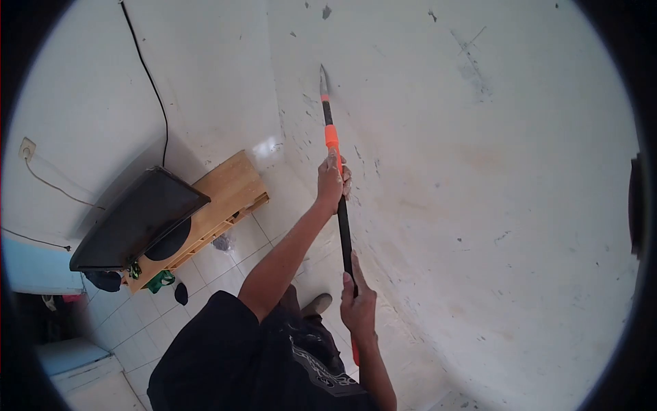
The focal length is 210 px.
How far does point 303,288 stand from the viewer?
4.323ft

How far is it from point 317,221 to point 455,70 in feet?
1.197

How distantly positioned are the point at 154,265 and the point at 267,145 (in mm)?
1077

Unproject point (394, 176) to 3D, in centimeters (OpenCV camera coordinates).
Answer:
(17.9, -7.6, 51.5)

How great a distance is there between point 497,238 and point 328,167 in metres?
0.374

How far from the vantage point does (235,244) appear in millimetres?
1336

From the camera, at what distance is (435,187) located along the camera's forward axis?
39.8 cm

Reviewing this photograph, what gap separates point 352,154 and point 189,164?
2.734 feet

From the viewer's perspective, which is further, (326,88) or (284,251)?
(326,88)

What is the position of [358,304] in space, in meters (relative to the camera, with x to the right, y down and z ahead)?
(0.063, 0.181, 0.358)

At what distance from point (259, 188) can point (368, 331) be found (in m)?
0.969

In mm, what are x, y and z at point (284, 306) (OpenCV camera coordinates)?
(-133, 333, 641)

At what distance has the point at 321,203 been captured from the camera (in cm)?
41.9

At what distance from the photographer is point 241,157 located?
1.132 m

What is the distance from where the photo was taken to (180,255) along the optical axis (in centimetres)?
104.7

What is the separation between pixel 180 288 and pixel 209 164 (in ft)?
3.208

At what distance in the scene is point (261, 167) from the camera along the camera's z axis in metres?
1.459

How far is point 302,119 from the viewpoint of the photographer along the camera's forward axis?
827 millimetres

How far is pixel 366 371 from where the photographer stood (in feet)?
1.090
